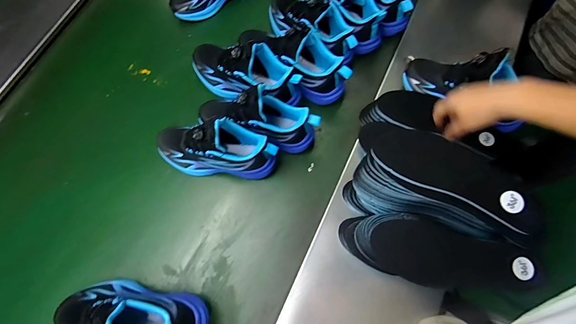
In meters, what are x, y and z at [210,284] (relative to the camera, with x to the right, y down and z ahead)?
(-0.142, 0.224, 0.549)

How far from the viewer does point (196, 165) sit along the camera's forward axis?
0.58 metres

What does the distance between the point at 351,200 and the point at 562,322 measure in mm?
359

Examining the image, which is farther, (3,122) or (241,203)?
(3,122)

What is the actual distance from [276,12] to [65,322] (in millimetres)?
722

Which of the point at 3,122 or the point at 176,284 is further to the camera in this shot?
the point at 3,122

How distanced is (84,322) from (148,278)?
112mm

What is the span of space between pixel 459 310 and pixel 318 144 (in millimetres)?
383

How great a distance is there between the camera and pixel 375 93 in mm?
654

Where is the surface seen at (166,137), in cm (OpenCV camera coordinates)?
(-23.9, -4.8, 59.2)

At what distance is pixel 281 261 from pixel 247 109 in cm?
27.8

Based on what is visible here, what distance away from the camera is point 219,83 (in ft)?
2.11

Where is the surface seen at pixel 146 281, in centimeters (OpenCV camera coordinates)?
(-26.3, 22.3, 55.9)

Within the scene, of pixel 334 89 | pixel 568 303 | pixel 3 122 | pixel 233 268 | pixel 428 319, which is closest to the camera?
pixel 568 303

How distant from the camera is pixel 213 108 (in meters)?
0.61

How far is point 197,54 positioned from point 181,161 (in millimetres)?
243

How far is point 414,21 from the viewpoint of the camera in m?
1.42

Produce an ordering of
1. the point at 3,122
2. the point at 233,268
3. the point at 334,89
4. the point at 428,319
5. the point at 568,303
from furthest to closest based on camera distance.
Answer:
the point at 3,122, the point at 334,89, the point at 233,268, the point at 428,319, the point at 568,303

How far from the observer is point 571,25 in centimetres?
59.7

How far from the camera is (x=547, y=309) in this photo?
22.7 cm

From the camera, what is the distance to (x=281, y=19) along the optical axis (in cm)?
68.3

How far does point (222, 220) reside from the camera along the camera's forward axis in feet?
1.94

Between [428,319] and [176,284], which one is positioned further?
[176,284]
